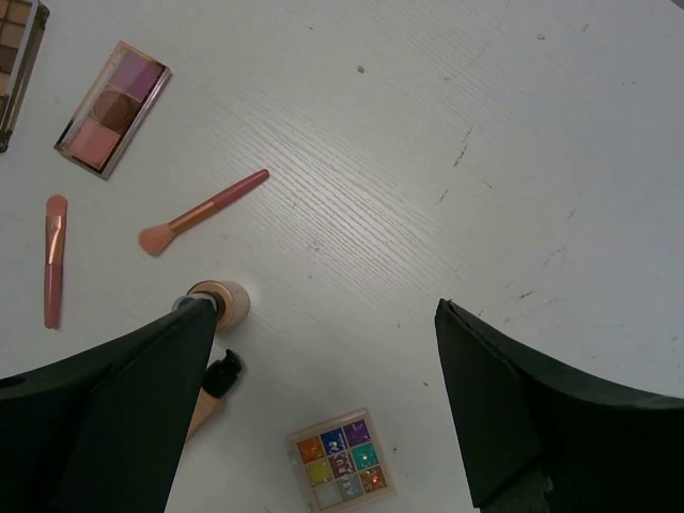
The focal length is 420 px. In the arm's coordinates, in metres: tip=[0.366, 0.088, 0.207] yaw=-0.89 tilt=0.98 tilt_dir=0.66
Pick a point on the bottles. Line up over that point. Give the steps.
Bottles: pixel (222, 302)
Going straight down, the gripper lands at: (327, 306)
Error right in the image ≈ -0.071 m
Error up in the image ≈ 0.002 m
Image right, in the arm's axes = (cos(yaw), sin(yaw)) = (cos(-0.89), sin(-0.89)) = (0.629, -0.777)
Image up, in the arm's axes = (-sin(yaw), cos(yaw)) = (0.777, 0.629)
Move = error right · image right + error up · image up = -0.071 · (0.629, -0.777) + 0.002 · (0.777, 0.629) = (-0.043, 0.056) m
New position = tip + move = (0.366, 0.088) + (-0.043, 0.056) = (0.323, 0.144) m
Length of the move = √((-0.043)² + 0.056²) = 0.071 m
Lined up already (within 0.02 m)? 0.071 ≥ 0.02, so no
